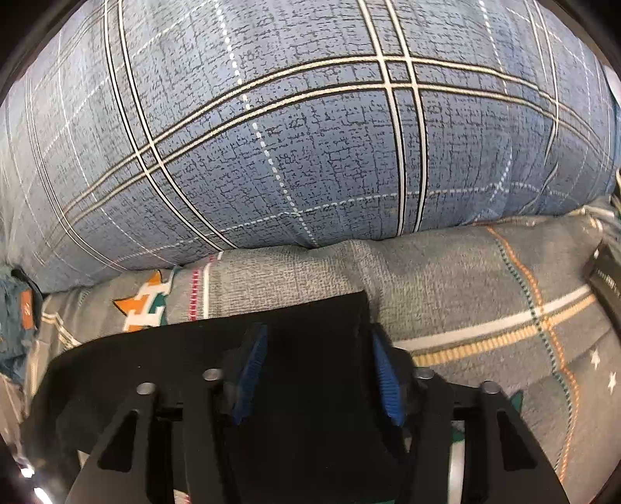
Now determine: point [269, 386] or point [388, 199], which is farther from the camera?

point [388, 199]

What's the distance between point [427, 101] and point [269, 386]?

approx. 162 mm

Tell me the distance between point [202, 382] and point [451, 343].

approx. 103 mm

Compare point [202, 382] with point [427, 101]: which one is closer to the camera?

point [202, 382]

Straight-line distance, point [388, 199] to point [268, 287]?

approx. 93 mm

